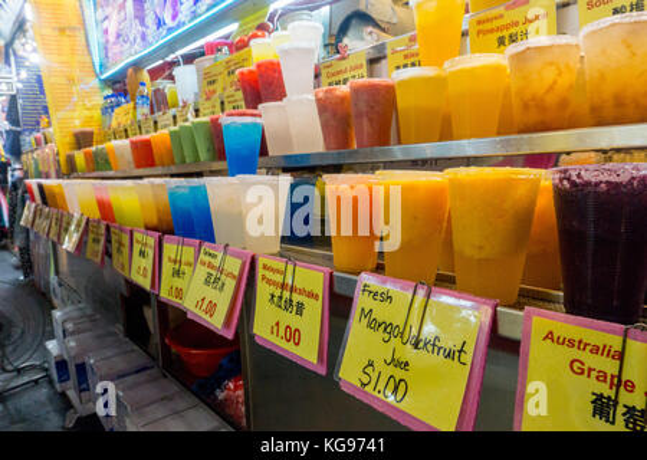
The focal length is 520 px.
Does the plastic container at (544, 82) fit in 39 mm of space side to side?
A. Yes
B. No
B
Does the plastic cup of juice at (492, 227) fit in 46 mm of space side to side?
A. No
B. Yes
A
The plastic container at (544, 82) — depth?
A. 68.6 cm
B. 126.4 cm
A
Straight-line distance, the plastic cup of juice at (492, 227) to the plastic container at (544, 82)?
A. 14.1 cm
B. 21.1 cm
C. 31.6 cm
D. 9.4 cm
B
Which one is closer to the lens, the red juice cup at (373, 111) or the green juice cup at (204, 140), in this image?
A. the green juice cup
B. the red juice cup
B
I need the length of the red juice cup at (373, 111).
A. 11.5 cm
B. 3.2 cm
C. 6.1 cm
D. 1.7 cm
A
